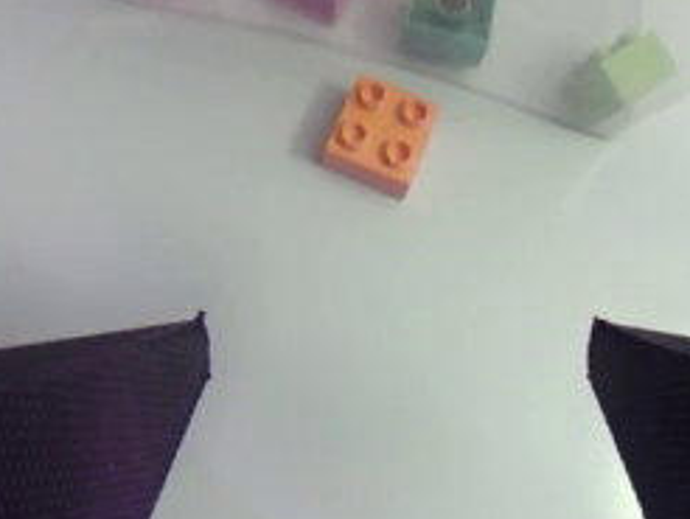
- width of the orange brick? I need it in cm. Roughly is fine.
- Probably around 3 centimetres.
